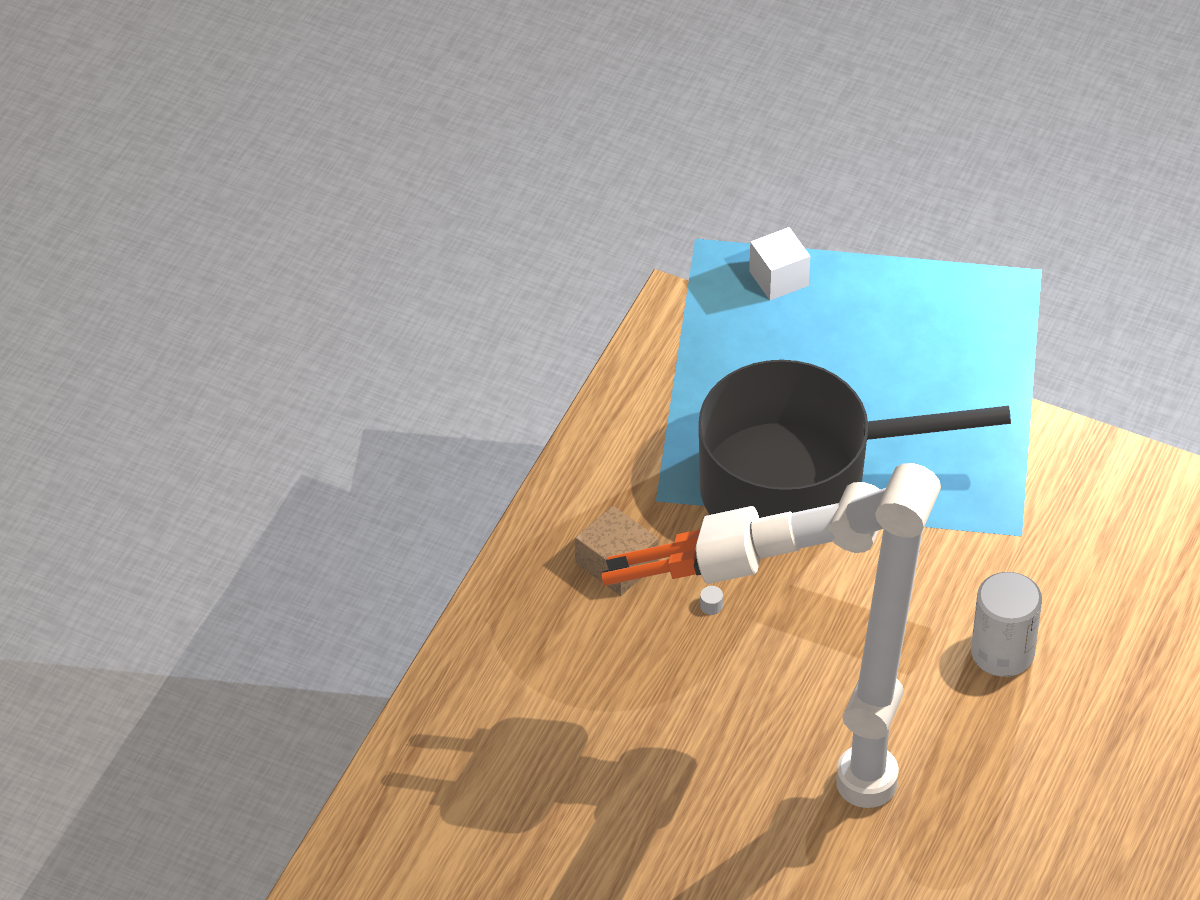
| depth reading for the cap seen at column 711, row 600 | 466 centimetres |
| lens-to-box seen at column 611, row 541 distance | 468 centimetres |
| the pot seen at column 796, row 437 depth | 484 centimetres |
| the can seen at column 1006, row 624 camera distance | 454 centimetres |
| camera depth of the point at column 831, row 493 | 468 centimetres |
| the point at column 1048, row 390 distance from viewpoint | 590 centimetres |
